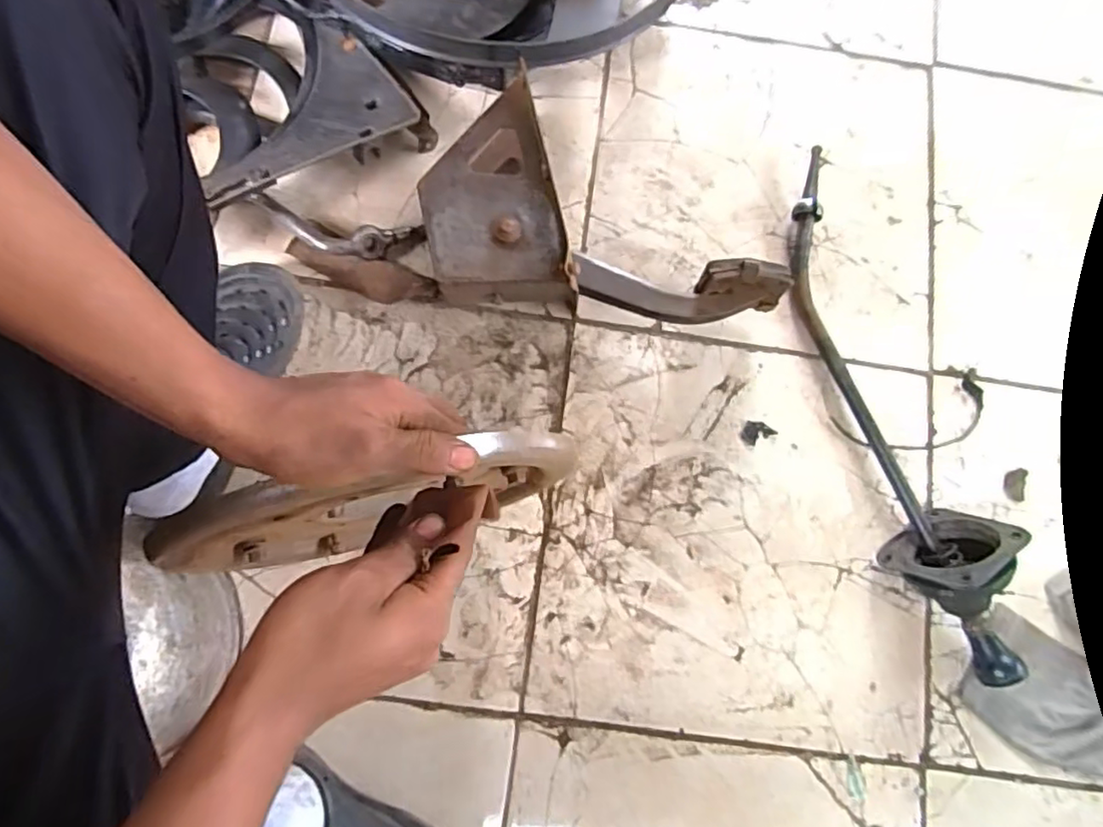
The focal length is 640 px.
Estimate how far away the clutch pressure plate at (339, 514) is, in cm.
49.5
